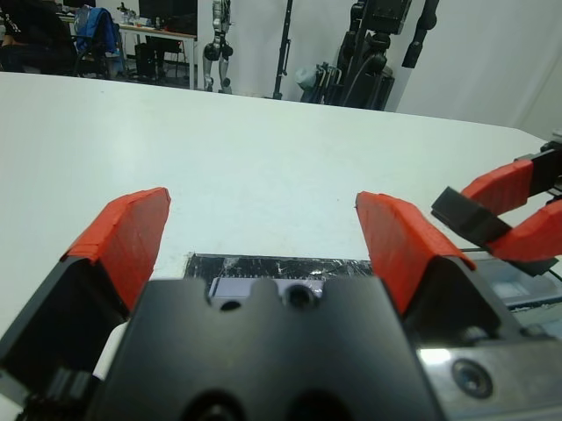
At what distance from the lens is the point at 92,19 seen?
5.647ft

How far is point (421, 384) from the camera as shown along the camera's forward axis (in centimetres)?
4.2

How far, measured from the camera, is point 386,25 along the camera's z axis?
1291 millimetres

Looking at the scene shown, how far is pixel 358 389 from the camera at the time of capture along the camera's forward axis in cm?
4.2

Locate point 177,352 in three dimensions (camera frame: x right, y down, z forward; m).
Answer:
(-0.016, 0.023, 0.047)

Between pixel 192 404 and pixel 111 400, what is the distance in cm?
1.3

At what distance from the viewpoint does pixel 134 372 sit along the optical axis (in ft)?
0.14

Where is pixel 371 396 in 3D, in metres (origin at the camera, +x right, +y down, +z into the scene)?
(0.017, 0.027, 0.041)

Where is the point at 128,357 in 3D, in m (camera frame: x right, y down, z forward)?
(-0.024, 0.024, 0.046)

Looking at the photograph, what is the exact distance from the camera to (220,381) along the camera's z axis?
0.141 feet

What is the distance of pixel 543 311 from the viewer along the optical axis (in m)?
0.15

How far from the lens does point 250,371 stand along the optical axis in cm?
4.4

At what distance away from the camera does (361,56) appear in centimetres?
142.0

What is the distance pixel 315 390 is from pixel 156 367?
0.03 meters
